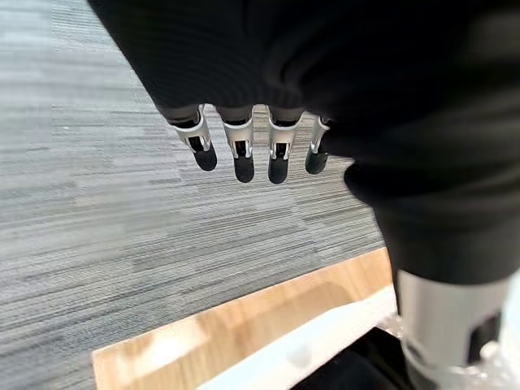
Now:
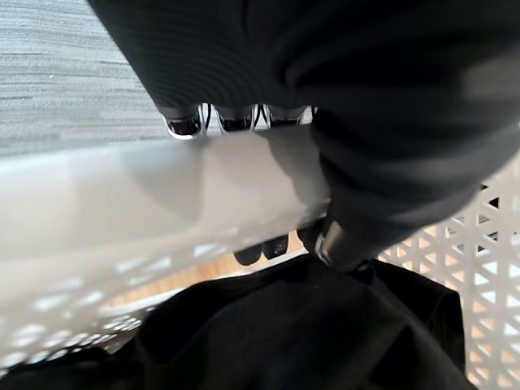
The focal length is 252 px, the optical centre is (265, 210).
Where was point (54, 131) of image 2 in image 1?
[71, 179]
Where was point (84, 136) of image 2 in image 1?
[99, 184]
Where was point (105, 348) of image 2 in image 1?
out of view
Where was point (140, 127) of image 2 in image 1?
[149, 172]
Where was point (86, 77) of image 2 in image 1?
[99, 127]
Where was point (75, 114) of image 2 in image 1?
[90, 163]
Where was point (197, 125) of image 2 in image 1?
on the gripper
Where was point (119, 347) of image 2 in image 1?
out of view
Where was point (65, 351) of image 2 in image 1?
out of view
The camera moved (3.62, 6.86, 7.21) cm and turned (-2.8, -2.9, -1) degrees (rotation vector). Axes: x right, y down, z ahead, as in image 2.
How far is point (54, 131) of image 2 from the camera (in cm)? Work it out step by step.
In image 1: (71, 179)
Lens distortion: small
Corrected for the turn = (71, 179) rotated by (2.8, 2.9, 1) degrees = (90, 165)
Shift in x = 90 - 54 = 36 px
Pixels from centre = 90 - 265 = -175 px
Depth = (focal length × move right - pixels from centre × move ahead) / shift = (252 × 3.62 - (-175) × 7.21) / 36 = (912.24 - (-1261.75)) / 36 = 2173.99 / 36 = 60.4 cm
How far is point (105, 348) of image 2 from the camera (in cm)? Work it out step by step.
In image 1: out of view, so can't triangulate
Depth ≈ 12.5 cm
